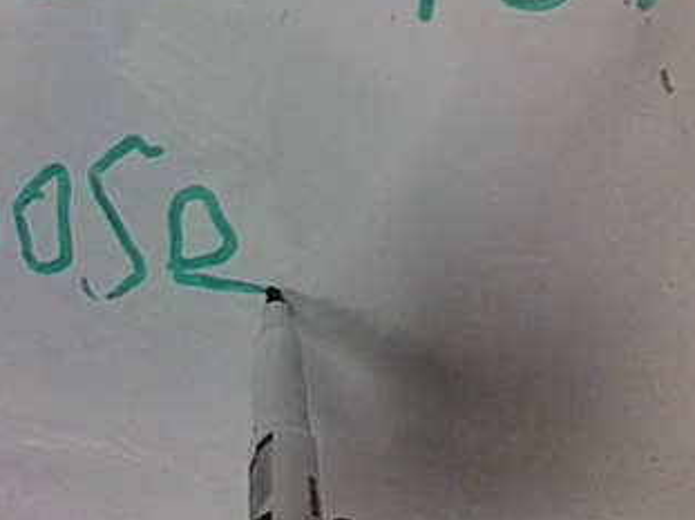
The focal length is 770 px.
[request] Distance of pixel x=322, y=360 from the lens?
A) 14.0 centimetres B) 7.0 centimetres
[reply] A
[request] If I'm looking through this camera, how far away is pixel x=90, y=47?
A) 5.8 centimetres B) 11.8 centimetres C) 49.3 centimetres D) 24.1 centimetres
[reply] B
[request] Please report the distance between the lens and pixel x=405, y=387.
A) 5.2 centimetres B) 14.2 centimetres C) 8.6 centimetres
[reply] B
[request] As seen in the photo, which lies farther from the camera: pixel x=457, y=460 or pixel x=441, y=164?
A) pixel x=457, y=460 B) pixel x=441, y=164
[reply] A
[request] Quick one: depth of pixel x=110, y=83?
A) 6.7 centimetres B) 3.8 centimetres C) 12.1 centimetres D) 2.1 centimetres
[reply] C
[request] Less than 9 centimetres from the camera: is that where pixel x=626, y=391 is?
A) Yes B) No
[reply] B
